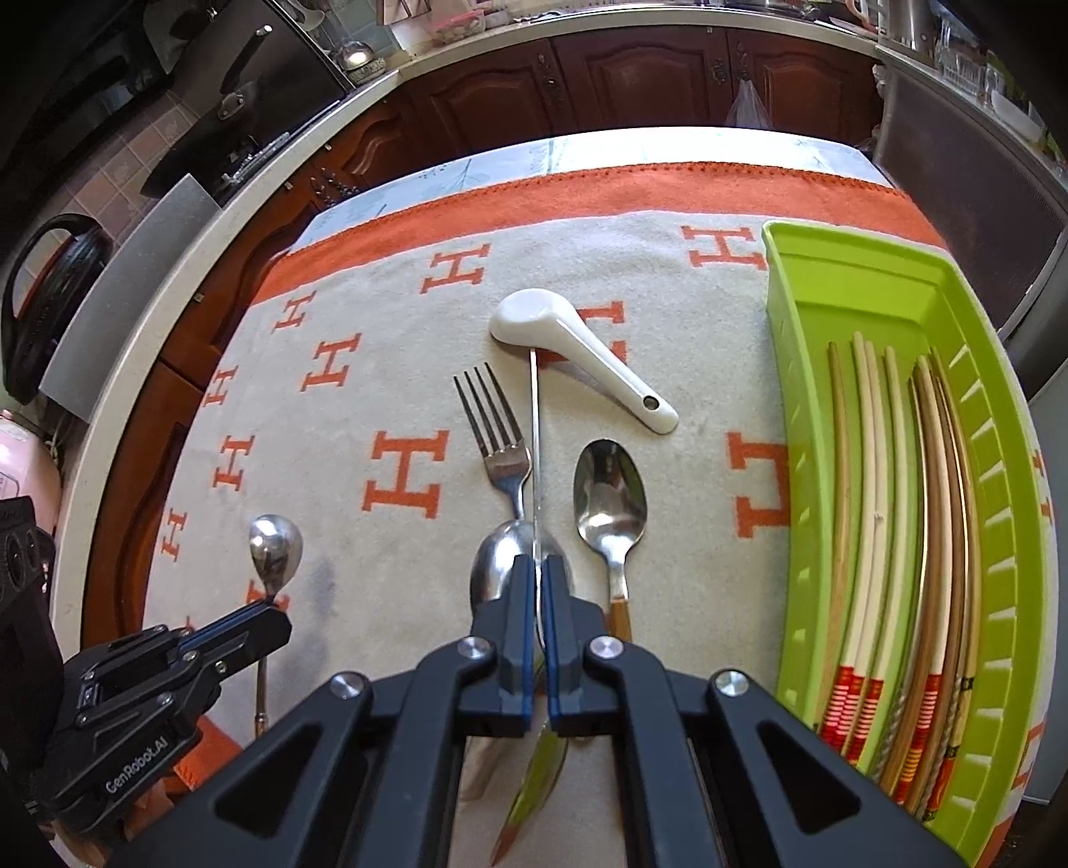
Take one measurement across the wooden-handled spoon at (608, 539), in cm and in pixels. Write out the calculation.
Actual size ≈ 2.3 cm
Edges: (581, 539), (640, 539)
Size in the image = 640 - 581 = 59 px
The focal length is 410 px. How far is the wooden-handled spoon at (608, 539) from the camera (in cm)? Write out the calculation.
Distance from the camera = focal length * actual size / size in the image = 410 * 2.3 / 59 = 16.0 cm
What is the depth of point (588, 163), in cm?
28.3
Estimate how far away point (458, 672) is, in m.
0.072
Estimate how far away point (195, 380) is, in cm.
36.9
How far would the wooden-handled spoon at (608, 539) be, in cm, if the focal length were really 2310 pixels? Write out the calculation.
Distance from the camera = focal length * actual size / size in the image = 2310 * 2.3 / 59 = 90.1 cm
